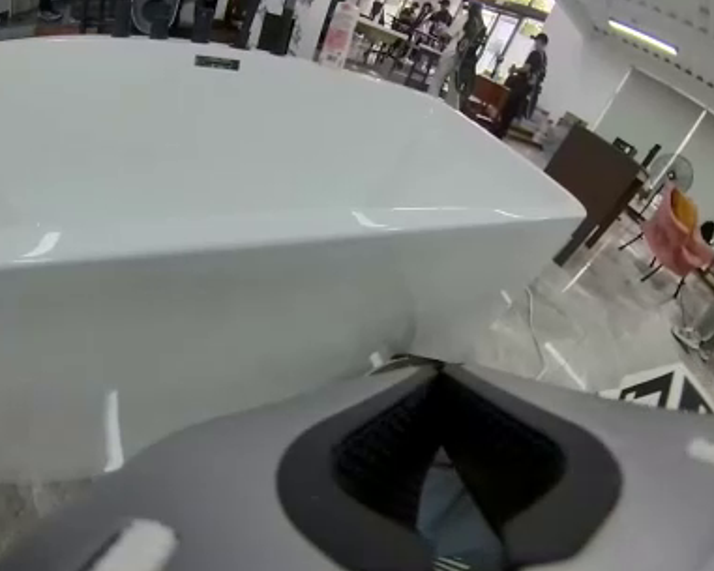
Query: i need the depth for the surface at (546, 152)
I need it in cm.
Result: Approx. 425.9cm.
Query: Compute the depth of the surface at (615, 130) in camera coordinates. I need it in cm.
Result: Approx. 330.7cm.
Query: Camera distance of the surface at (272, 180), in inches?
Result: Approx. 30.7in.
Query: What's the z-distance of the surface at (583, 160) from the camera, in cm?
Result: Approx. 107.6cm.
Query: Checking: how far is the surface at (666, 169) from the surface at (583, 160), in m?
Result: Approx. 4.348m.
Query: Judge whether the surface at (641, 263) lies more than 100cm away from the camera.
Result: Yes.
